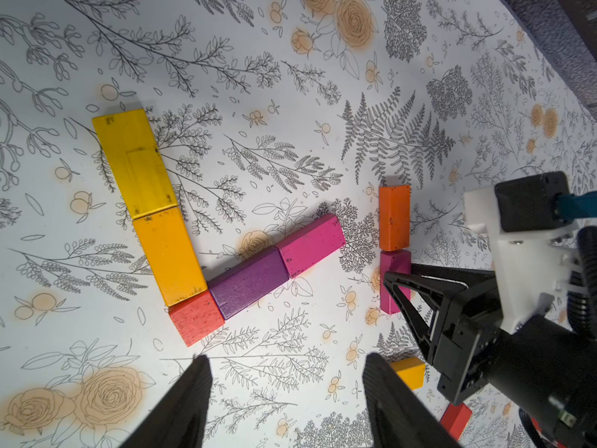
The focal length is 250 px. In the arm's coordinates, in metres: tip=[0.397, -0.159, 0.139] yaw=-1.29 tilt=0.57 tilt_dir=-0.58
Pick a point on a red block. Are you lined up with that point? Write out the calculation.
Red block: pixel (195, 314)
Going straight down, the gripper lands at: (223, 280)
Offset right in the image: about -0.022 m
Offset up in the image: about -0.021 m
Image right, in the arm's axes = (cos(yaw), sin(yaw)) = (cos(-1.29), sin(-1.29)) = (0.277, -0.961)
Image up, in the arm's axes = (-sin(yaw), cos(yaw)) = (0.961, 0.277)
Move = offset right * image right + offset up * image up = -0.022 * (0.277, -0.961) + (-0.021) * (0.961, 0.277) = (-0.026, 0.015) m
New position = tip + move = (0.397, -0.159) + (-0.026, 0.015) = (0.371, -0.144) m
Length of the move = sqrt((-0.026)^2 + 0.015^2) = 0.030 m
Lined up (within 0.02 m)? 0.030 >= 0.02, so no
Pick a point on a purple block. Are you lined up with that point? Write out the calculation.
Purple block: pixel (255, 277)
Going straight down, the gripper lands at: (223, 280)
Offset right in the image: about 0.024 m
Offset up in the image: about -0.001 m
Image right, in the arm's axes = (cos(yaw), sin(yaw)) = (cos(-1.29), sin(-1.29)) = (0.277, -0.961)
Image up, in the arm's axes = (-sin(yaw), cos(yaw)) = (0.961, 0.277)
Move = offset right * image right + offset up * image up = 0.024 * (0.277, -0.961) + (-0.001) * (0.961, 0.277) = (0.006, -0.023) m
New position = tip + move = (0.397, -0.159) + (0.006, -0.023) = (0.403, -0.182) m
Length of the move = sqrt(0.006^2 + (-0.023)^2) = 0.024 m
Lined up (within 0.02 m)? 0.024 >= 0.02, so no
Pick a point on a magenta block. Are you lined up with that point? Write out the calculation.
Magenta block: pixel (314, 241)
Going straight down, the gripper lands at: (223, 280)
Offset right in the image: about 0.077 m
Offset up in the image: about 0.022 m
Image right, in the arm's axes = (cos(yaw), sin(yaw)) = (cos(-1.29), sin(-1.29)) = (0.277, -0.961)
Image up, in the arm's axes = (-sin(yaw), cos(yaw)) = (0.961, 0.277)
Move = offset right * image right + offset up * image up = 0.077 * (0.277, -0.961) + 0.022 * (0.961, 0.277) = (0.042, -0.068) m
New position = tip + move = (0.397, -0.159) + (0.042, -0.068) = (0.439, -0.227) m
Length of the move = sqrt(0.042^2 + (-0.068)^2) = 0.080 m
Lined up (within 0.02 m)? 0.080 >= 0.02, so no
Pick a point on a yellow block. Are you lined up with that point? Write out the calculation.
Yellow block: pixel (128, 142)
Going straight down, the gripper lands at: (223, 280)
Offset right in the image: about -0.056 m
Offset up in the image: about 0.090 m
Image right, in the arm's axes = (cos(yaw), sin(yaw)) = (cos(-1.29), sin(-1.29)) = (0.277, -0.961)
Image up, in the arm's axes = (-sin(yaw), cos(yaw)) = (0.961, 0.277)
Move = offset right * image right + offset up * image up = -0.056 * (0.277, -0.961) + 0.090 * (0.961, 0.277) = (0.071, 0.079) m
New position = tip + move = (0.397, -0.159) + (0.071, 0.079) = (0.468, -0.080) m
Length of the move = sqrt(0.071^2 + 0.079^2) = 0.106 m
Lined up (within 0.02 m)? 0.106 >= 0.02, so no
